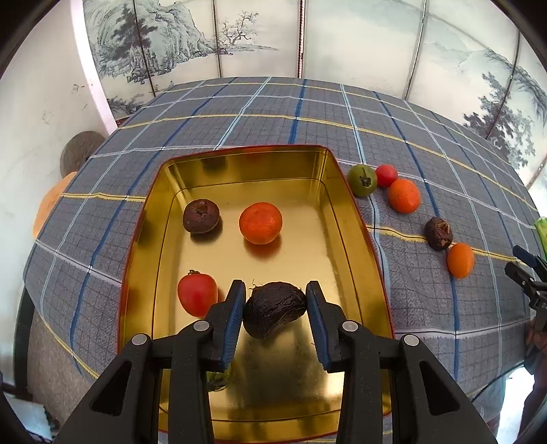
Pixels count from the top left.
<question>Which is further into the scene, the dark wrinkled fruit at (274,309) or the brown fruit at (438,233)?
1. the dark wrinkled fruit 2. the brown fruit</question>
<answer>2. the brown fruit</answer>
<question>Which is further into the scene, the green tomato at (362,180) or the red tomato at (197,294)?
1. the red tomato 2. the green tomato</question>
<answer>2. the green tomato</answer>
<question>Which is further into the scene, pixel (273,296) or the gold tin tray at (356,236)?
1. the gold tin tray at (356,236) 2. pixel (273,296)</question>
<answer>1. the gold tin tray at (356,236)</answer>
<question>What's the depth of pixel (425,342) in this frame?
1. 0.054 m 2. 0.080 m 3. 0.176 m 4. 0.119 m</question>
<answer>4. 0.119 m</answer>
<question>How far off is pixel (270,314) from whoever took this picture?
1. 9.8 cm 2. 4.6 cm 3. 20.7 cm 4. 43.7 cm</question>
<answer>1. 9.8 cm</answer>
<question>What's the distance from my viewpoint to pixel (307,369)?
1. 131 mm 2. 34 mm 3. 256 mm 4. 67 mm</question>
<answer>1. 131 mm</answer>
